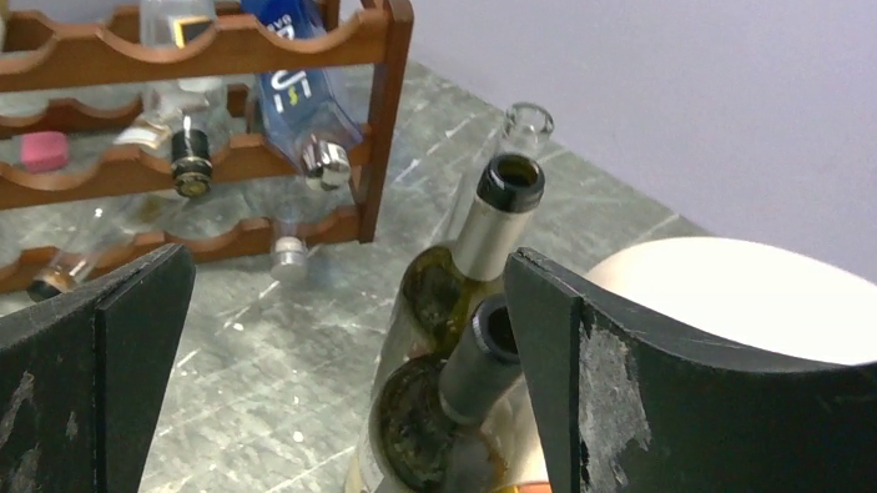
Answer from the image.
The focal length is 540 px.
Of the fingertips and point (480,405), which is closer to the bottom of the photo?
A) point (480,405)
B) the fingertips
A
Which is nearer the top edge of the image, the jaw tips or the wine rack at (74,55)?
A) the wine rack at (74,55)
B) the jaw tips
A
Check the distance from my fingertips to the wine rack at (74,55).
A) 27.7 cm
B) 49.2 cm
A
